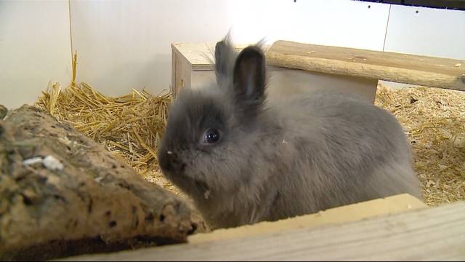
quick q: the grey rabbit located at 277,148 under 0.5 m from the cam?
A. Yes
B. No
B. No
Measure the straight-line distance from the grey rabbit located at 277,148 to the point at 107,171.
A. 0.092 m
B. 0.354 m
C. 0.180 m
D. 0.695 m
C. 0.180 m
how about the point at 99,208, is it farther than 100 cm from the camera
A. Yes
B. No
B. No
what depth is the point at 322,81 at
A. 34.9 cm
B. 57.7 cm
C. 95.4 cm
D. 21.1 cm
C. 95.4 cm
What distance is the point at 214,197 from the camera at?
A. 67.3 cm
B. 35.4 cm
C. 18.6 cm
A. 67.3 cm
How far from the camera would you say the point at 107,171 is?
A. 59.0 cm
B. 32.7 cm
A. 59.0 cm
